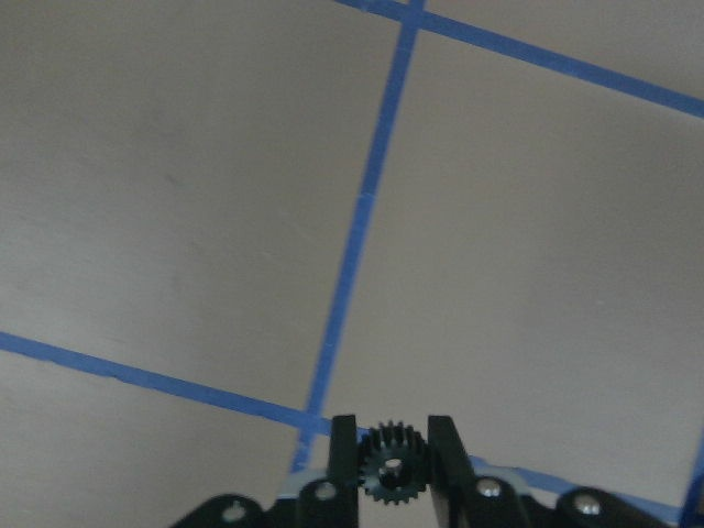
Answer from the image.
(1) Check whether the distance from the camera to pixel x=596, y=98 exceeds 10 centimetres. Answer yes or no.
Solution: Yes.
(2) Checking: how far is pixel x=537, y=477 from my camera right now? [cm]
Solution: It's 31.2 centimetres away.
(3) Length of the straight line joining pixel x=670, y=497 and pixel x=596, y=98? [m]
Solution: The distance is about 0.249 metres.
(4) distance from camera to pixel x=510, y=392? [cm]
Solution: Estimated at 30.7 centimetres.
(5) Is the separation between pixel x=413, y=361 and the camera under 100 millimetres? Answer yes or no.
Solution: No.
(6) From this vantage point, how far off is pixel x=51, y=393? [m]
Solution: Depth: 0.296 metres.
